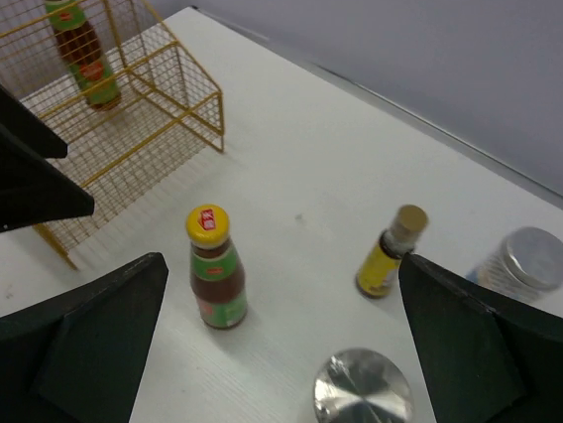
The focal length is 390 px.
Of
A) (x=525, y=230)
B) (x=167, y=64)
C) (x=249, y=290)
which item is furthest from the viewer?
(x=167, y=64)

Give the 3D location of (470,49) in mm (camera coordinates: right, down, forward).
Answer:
(258, -221, 525)

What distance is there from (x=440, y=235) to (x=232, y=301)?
0.987ft

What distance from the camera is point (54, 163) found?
546 millimetres

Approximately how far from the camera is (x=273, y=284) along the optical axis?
467 millimetres

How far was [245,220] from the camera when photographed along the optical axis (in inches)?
20.25

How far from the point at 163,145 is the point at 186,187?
0.288 feet

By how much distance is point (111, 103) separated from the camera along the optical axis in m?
0.56

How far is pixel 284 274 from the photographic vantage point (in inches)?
18.72

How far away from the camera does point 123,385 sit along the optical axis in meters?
0.11

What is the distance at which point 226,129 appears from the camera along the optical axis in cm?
60.2

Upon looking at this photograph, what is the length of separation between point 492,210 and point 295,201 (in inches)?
10.88

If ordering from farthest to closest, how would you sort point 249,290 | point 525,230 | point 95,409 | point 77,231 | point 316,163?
point 316,163
point 77,231
point 249,290
point 525,230
point 95,409

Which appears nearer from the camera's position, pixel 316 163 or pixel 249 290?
pixel 249 290

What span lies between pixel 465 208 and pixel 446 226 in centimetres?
4.8

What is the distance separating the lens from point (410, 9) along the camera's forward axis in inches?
21.27

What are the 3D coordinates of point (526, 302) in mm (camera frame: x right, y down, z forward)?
(224, 83, 354)

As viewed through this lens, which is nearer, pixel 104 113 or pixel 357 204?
pixel 357 204

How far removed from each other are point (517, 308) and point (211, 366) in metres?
0.38

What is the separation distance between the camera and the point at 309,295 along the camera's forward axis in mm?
463

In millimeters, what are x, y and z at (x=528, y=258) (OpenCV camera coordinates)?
(214, 41, 336)

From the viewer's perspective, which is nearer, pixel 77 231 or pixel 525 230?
pixel 525 230

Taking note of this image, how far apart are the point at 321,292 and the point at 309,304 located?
0.02m
